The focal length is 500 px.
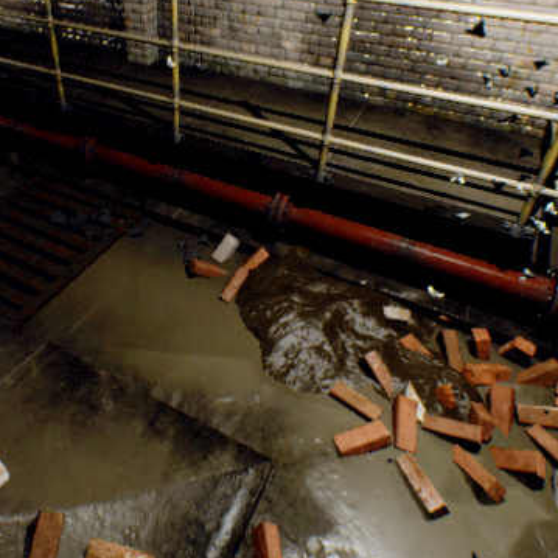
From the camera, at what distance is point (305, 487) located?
305 cm

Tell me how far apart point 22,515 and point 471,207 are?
3.18 meters

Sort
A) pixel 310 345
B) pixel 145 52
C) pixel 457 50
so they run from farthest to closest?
1. pixel 145 52
2. pixel 457 50
3. pixel 310 345

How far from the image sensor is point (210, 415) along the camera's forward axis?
3.27m

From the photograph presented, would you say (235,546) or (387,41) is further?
(387,41)

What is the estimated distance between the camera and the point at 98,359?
3.43 meters

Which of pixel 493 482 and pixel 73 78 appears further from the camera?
pixel 73 78

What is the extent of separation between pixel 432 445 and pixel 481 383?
0.63 metres

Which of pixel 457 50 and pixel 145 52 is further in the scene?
pixel 145 52

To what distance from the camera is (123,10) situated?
4.90 m

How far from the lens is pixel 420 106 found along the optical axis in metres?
4.55

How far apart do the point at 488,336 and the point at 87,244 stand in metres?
3.26

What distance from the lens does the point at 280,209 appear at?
403 centimetres

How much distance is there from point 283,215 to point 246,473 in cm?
194

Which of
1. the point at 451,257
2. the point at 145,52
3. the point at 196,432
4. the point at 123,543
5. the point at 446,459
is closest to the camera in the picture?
the point at 123,543

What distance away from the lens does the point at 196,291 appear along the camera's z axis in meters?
4.03

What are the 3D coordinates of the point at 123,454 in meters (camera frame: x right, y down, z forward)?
(-0.88, 0.96, 2.84)

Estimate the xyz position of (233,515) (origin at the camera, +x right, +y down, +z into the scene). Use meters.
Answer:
(-0.26, 1.18, 2.75)

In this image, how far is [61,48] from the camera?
5219 mm

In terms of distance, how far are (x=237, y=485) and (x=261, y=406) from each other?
0.60 m

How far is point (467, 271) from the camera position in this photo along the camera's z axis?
12.6 feet

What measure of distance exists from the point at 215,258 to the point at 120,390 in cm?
155

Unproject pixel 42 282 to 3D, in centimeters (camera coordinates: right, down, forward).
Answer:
(-192, 2, 383)
